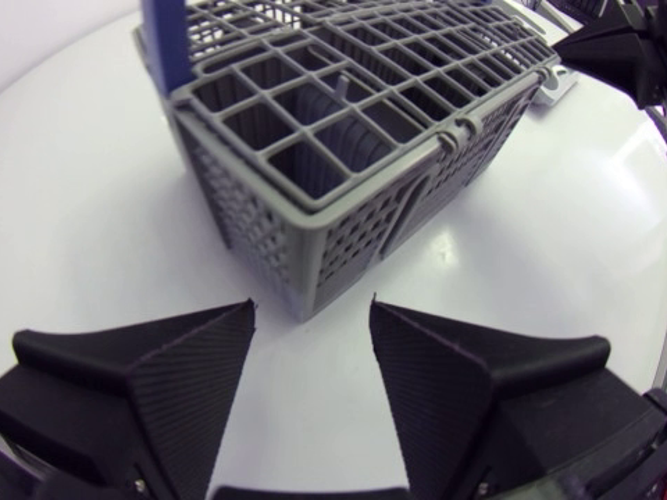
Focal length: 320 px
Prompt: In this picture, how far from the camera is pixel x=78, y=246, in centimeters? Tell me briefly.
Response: Depth: 17.4 centimeters.

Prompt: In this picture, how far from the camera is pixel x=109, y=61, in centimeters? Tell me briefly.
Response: Depth: 27.4 centimeters.

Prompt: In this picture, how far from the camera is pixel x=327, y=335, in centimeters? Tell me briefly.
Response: Depth: 17.3 centimeters.

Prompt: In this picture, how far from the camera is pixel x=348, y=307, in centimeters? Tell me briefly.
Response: Depth: 18.1 centimeters.

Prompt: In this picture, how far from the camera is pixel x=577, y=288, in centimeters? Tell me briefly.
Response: Depth: 20.3 centimeters.

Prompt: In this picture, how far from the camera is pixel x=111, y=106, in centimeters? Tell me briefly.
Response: Depth: 23.8 centimeters.

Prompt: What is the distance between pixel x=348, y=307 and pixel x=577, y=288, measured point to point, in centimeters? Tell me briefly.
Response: That's roughly 19.5 centimeters.

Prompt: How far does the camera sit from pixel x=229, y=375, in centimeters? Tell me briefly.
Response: Roughly 8.6 centimeters.

